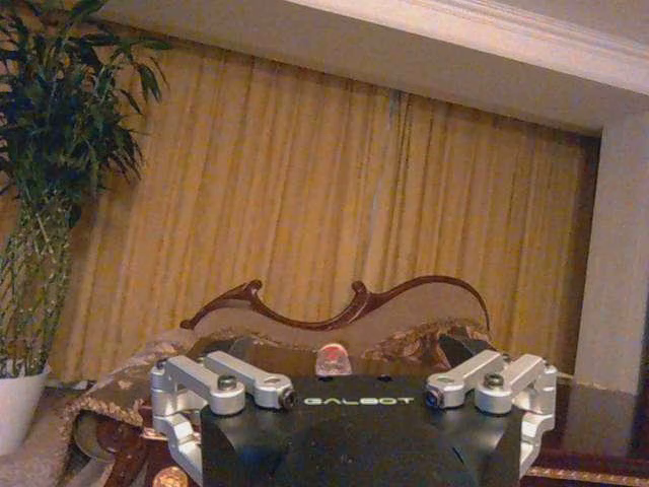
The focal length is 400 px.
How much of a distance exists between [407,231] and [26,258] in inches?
86.22

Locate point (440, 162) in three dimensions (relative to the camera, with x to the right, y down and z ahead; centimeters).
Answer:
(83.7, -62.3, 288.8)

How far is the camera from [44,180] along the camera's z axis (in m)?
1.789

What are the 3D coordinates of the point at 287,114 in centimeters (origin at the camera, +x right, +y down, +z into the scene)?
(-25.3, -91.0, 269.6)

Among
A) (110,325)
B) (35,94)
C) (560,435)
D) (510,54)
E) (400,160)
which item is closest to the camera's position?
(560,435)

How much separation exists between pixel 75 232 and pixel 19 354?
78.9 centimetres

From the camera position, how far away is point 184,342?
1.803 metres

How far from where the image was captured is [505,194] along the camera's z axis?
296.7cm

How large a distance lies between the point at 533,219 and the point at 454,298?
4.032 feet

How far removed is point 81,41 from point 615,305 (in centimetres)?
322.5

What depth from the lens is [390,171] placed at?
2814mm

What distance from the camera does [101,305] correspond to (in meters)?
2.466

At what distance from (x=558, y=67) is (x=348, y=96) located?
127.1 cm

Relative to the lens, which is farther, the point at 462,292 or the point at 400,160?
the point at 400,160

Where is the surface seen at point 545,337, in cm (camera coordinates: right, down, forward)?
(165.7, 66.7, 298.5)

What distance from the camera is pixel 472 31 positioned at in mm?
2060

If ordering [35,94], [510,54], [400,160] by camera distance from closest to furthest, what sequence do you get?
[35,94], [510,54], [400,160]

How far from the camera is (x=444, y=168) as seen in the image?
2893mm

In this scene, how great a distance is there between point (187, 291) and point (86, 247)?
2.165 feet

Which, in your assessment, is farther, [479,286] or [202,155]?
[479,286]

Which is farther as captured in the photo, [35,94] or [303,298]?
[303,298]

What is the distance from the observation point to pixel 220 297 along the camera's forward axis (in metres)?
2.087

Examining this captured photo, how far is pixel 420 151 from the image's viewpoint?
112.76 inches
